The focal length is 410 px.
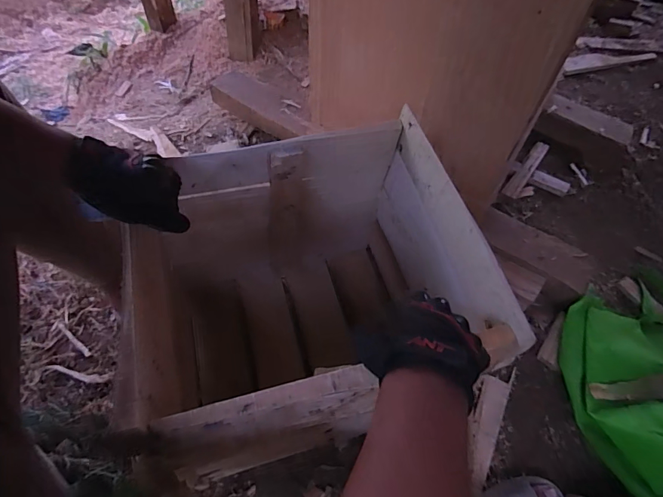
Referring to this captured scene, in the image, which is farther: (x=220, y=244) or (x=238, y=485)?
(x=220, y=244)

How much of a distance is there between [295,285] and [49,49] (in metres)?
2.07

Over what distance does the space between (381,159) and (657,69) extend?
4.365ft

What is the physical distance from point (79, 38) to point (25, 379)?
81.70 inches

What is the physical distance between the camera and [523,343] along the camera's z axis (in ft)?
1.49

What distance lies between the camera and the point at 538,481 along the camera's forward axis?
27.57 inches

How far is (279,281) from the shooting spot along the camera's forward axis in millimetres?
885

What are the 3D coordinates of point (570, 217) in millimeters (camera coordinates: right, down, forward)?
(611, -80, 1055)

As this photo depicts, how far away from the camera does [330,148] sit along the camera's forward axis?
0.62m

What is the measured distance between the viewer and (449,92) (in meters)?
0.75

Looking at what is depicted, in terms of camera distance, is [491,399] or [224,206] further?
[491,399]

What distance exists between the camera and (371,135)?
2.049ft

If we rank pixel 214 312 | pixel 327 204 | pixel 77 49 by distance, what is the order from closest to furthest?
pixel 327 204 → pixel 214 312 → pixel 77 49

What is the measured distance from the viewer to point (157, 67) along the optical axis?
1.55 metres

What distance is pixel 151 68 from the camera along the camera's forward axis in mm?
1553

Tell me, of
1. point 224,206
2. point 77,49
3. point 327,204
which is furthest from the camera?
point 77,49

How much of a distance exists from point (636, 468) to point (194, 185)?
2.677ft

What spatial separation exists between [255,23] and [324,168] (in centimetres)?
91.9

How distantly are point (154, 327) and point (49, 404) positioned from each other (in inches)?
7.93

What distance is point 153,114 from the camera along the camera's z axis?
1393 millimetres

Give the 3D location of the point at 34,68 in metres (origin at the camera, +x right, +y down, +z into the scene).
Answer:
(-1.352, -0.819, 1.880)

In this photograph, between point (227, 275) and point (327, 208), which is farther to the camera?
point (227, 275)

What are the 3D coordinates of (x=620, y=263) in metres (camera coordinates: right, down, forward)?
(0.690, 0.035, 0.985)
